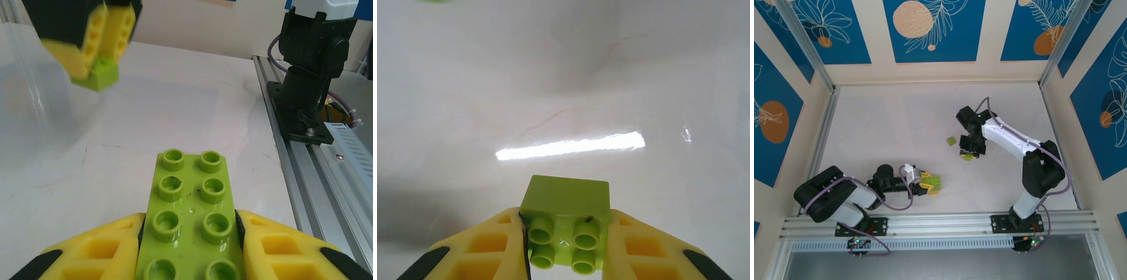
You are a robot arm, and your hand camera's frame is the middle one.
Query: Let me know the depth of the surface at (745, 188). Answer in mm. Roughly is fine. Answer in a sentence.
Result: The camera is separated from the surface at (745, 188) by 173 mm.
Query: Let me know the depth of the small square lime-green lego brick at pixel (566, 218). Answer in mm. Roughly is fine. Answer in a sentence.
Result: The camera is separated from the small square lime-green lego brick at pixel (566, 218) by 80 mm.
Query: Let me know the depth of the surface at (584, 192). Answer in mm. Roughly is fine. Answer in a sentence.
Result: The camera is separated from the surface at (584, 192) by 88 mm.
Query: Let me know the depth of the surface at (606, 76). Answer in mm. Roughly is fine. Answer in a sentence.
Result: The camera is separated from the surface at (606, 76) by 147 mm.
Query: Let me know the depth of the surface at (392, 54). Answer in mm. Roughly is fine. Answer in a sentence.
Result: The camera is separated from the surface at (392, 54) by 157 mm.
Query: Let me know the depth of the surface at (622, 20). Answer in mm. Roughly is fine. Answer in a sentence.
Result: The camera is separated from the surface at (622, 20) by 131 mm.
